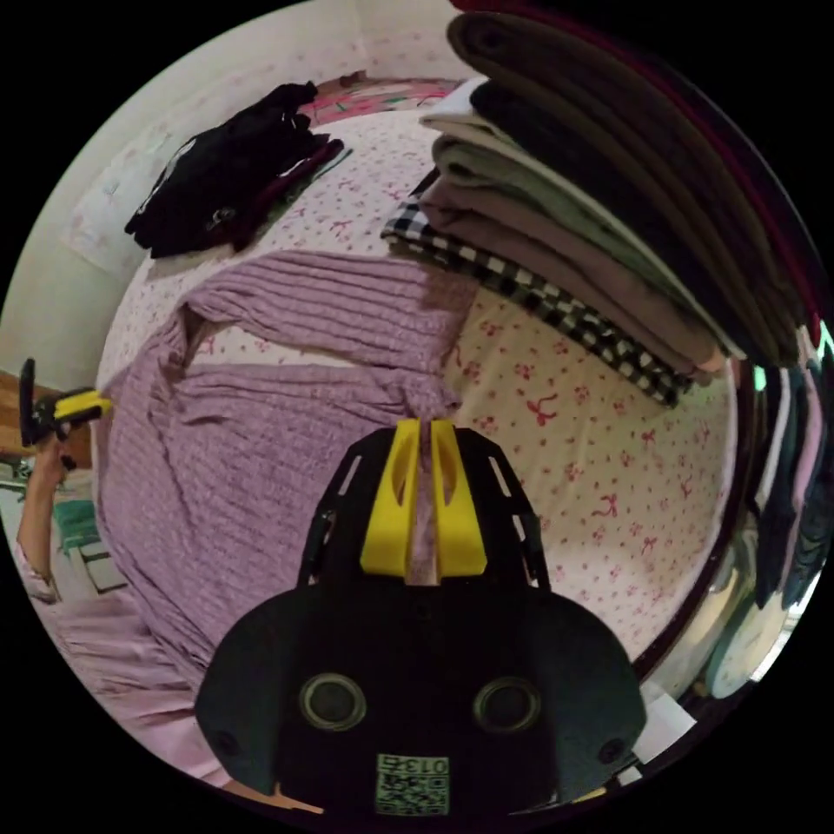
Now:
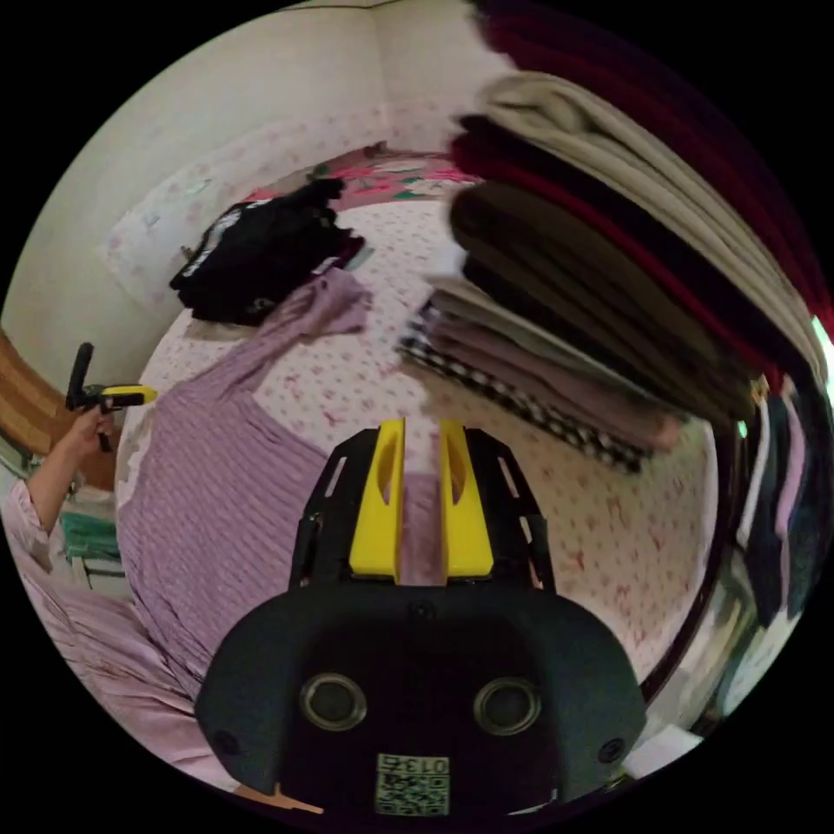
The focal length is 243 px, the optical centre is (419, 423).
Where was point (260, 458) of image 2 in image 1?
[218, 390]
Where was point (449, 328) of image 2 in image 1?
[457, 191]
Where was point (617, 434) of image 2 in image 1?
[660, 354]
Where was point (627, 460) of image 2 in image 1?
[665, 389]
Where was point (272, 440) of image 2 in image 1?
[231, 367]
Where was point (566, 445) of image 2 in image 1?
[601, 361]
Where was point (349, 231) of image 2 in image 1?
[324, 136]
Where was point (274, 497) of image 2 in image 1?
[237, 436]
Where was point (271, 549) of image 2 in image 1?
[239, 502]
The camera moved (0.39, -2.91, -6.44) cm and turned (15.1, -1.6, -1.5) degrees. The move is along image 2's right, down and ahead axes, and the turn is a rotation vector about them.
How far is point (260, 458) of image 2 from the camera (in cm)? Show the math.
Same point in image 1: (218, 390)
Lens distortion: too large to triangulate
Depth ≈ 27.2 cm
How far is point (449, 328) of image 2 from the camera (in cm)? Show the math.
Same point in image 1: (457, 191)
Lens distortion: too large to triangulate
Depth ≈ 22.6 cm
